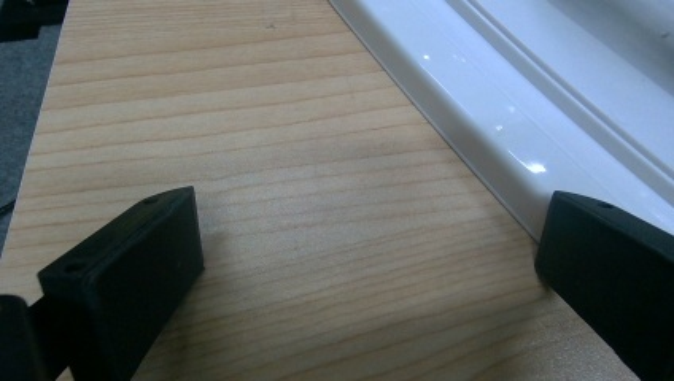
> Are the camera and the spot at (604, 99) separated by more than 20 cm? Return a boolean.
False
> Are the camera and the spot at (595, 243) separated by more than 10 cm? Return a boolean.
False
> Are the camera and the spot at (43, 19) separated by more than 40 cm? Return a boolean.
True
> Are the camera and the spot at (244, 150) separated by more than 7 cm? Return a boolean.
True
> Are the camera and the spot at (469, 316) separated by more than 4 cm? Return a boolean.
True
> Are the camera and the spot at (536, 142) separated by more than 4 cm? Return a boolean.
True
